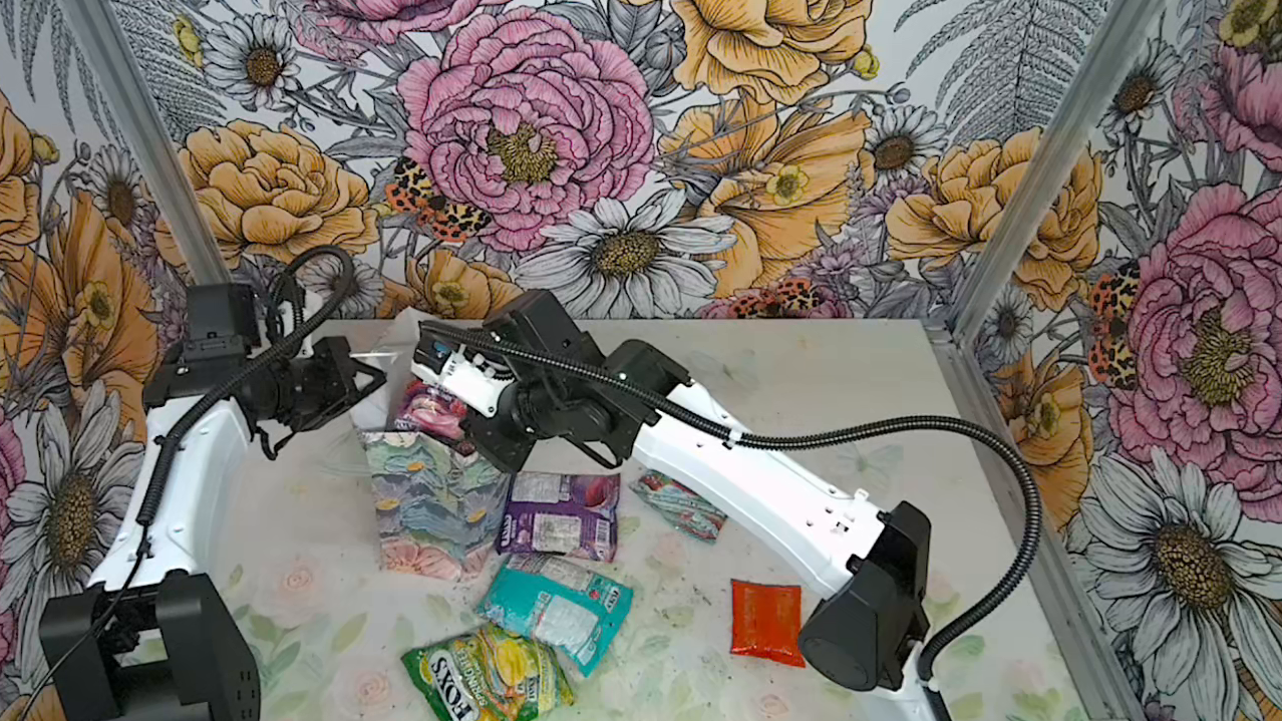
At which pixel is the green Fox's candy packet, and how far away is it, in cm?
(492, 681), 84.1 cm
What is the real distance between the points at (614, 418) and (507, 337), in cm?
11.9
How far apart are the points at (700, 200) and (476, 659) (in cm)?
69.1
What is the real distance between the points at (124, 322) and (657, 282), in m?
0.751
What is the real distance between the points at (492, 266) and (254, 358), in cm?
53.9
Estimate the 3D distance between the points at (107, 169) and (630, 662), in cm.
86.9
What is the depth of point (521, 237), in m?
1.145
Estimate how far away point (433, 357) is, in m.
0.685
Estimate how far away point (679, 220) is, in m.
1.118
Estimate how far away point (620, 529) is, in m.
0.998
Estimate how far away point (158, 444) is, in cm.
53.5
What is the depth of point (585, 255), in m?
1.171
